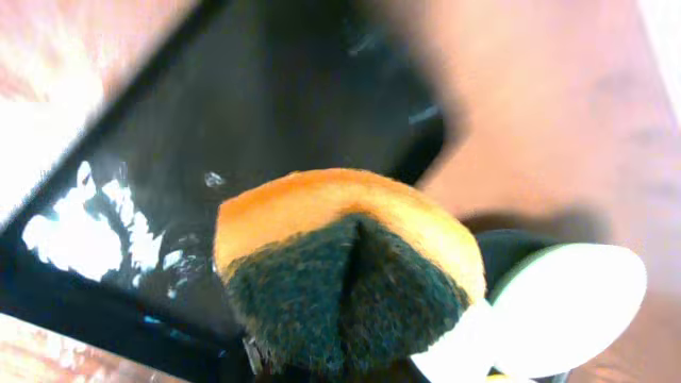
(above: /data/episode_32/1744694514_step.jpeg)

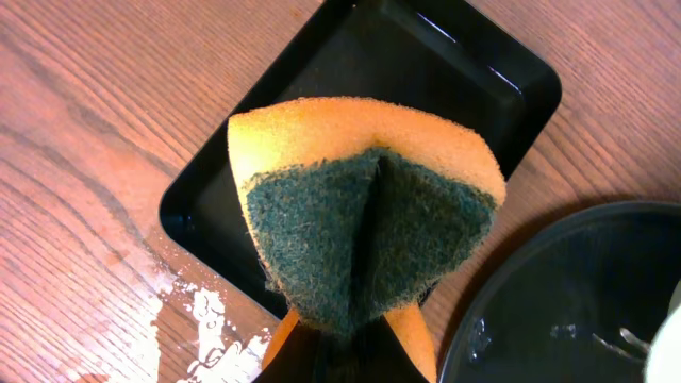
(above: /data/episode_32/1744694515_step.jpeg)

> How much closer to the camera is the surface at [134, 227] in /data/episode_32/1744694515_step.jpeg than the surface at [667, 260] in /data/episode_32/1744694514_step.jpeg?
10.9 inches.
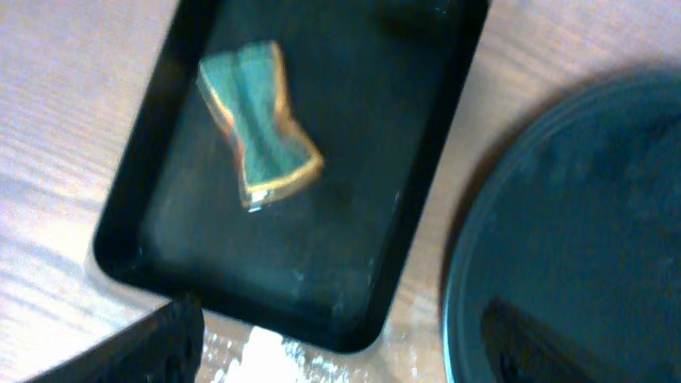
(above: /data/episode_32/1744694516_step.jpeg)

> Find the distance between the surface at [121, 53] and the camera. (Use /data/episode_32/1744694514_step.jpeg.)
Approx. 8.0 inches.
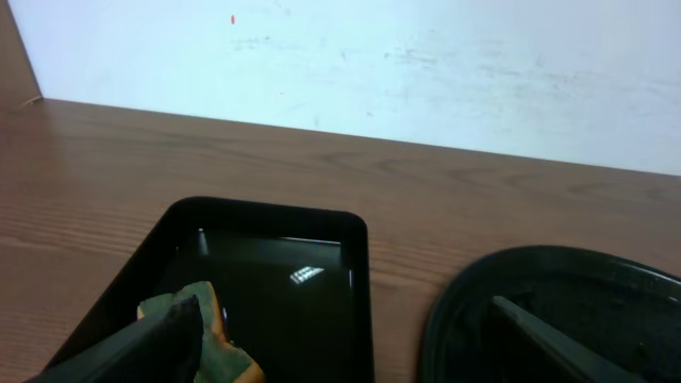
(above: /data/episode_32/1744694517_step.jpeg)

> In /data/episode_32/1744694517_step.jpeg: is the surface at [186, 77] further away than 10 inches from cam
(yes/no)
Yes.
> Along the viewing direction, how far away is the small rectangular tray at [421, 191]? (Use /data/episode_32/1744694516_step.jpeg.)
Approx. 9.1 inches.
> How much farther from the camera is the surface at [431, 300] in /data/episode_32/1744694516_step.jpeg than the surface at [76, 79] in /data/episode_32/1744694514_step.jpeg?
2.3 inches.
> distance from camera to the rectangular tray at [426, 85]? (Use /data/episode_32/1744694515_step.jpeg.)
Approx. 11.4 inches.
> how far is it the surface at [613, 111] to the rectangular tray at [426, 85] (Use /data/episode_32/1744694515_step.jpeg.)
Approx. 6.8 inches.
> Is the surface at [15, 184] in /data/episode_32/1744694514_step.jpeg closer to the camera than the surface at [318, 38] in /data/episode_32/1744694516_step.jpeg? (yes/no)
Yes.
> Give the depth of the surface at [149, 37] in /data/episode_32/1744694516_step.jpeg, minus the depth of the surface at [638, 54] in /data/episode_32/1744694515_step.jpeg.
-2.4 inches.
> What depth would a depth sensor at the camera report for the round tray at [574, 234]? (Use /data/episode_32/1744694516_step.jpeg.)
Approx. 10.2 inches.
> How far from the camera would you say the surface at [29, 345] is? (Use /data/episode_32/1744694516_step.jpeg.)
Approx. 9.7 inches.
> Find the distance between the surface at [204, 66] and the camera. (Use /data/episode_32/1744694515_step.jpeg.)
Approx. 10.9 inches.
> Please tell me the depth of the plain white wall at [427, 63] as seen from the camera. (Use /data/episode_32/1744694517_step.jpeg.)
Approx. 20.8 inches.
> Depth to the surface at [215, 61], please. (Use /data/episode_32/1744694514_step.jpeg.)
Approx. 8.8 inches.
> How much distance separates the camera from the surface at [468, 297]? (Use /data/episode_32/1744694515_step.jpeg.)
Approx. 11.1 inches.
